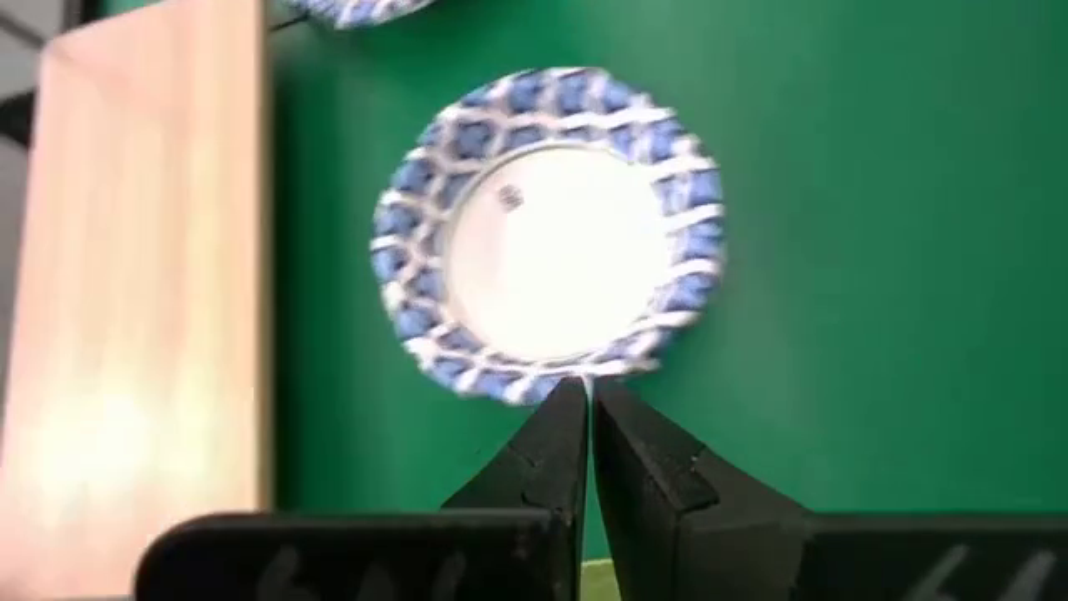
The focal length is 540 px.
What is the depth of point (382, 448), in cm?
33.4
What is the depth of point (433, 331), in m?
0.289
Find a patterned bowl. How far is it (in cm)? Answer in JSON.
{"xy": [546, 244], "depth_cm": 32.4}
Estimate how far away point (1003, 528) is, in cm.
3.5
